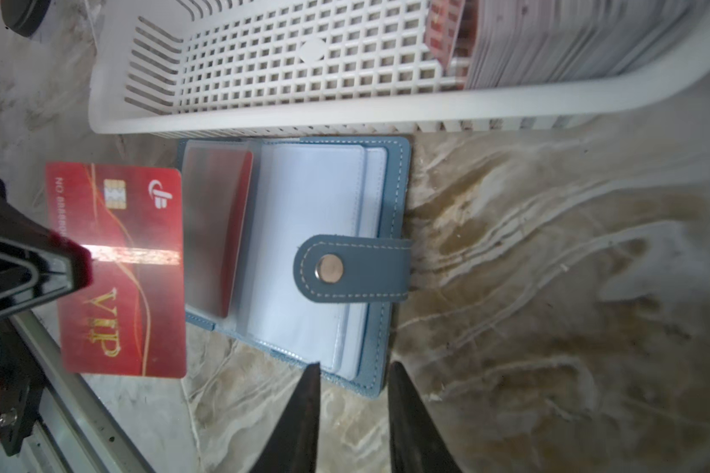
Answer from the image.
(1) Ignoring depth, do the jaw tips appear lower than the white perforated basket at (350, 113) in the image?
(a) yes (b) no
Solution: a
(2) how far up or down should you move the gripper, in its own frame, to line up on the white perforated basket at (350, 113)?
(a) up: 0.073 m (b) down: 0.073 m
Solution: a
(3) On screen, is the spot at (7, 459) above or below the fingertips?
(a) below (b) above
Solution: a
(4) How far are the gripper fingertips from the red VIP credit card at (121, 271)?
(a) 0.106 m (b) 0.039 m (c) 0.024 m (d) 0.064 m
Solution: a
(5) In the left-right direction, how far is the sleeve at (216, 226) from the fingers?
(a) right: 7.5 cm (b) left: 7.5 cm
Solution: b
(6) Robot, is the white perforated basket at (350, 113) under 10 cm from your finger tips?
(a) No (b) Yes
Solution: b
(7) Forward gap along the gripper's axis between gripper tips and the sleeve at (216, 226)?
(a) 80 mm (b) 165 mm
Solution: a
